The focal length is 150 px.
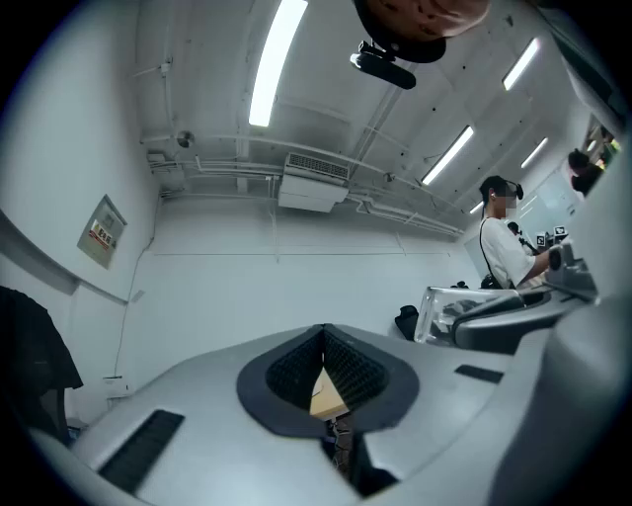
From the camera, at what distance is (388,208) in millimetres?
2454

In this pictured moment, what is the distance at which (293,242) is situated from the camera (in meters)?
2.13

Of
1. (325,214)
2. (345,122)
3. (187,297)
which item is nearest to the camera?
(187,297)

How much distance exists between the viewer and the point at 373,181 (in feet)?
9.45

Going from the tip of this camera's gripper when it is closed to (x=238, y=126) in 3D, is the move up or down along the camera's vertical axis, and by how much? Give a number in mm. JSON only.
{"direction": "up", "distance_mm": 1538}

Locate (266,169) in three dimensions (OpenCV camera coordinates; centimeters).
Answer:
(-71.6, -115.9, 184.8)

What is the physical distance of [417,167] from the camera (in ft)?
8.64

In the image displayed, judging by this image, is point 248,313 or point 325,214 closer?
point 248,313

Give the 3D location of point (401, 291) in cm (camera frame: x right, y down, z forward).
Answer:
(146.9, 66.9, 238.9)

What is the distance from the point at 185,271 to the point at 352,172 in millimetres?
2995

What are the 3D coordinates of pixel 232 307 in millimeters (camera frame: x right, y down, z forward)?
(-937, 603, 1457)

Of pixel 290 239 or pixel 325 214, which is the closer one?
pixel 290 239

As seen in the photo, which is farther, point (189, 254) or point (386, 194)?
point (386, 194)

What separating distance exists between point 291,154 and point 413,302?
9.910 feet

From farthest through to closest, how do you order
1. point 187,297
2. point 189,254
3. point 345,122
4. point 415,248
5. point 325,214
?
point 415,248, point 325,214, point 345,122, point 189,254, point 187,297

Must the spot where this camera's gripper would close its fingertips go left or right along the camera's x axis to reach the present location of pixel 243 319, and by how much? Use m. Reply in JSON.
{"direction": "left", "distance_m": 0.816}

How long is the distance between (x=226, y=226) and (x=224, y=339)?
1434mm

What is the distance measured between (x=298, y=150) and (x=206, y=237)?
1806 millimetres

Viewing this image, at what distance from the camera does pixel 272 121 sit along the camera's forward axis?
155.7 centimetres

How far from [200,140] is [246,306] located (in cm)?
222.0

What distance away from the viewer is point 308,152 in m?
2.02

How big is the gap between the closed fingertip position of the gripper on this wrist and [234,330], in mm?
1713

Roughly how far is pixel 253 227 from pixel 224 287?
0.91 meters

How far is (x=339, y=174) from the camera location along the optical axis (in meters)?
1.89

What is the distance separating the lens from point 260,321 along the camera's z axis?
1.50 metres

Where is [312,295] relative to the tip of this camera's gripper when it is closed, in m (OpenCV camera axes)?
(-0.076, 0.490, 1.732)

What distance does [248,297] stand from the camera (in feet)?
5.15
